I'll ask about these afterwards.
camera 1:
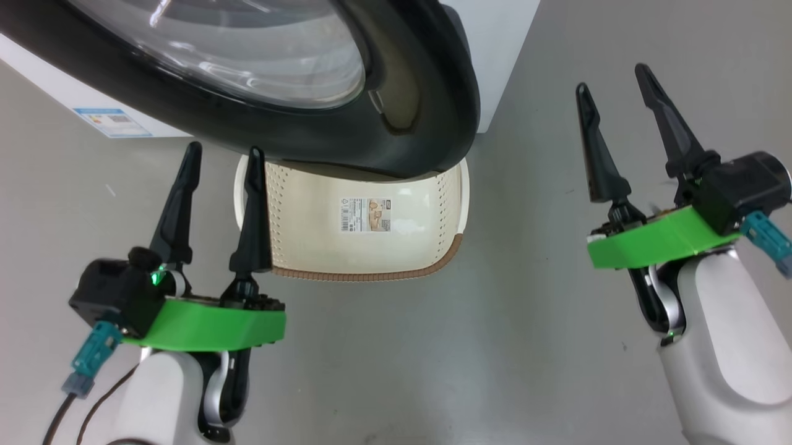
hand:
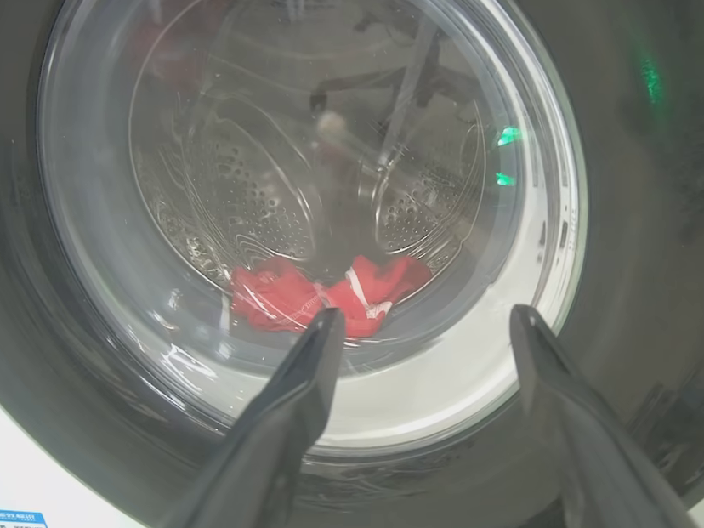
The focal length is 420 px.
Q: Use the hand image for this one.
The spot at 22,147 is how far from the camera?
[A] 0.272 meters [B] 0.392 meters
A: [A] 0.272 meters
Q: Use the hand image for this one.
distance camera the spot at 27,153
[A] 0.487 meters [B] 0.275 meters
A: [B] 0.275 meters
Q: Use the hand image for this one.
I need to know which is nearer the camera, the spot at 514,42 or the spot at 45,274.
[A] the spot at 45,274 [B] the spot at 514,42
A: [B] the spot at 514,42
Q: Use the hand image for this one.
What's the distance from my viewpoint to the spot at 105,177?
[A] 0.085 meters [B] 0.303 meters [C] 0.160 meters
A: [B] 0.303 meters
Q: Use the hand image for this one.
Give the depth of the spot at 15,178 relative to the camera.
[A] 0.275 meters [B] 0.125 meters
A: [A] 0.275 meters
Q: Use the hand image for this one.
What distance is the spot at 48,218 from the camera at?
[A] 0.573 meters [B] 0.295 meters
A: [B] 0.295 meters
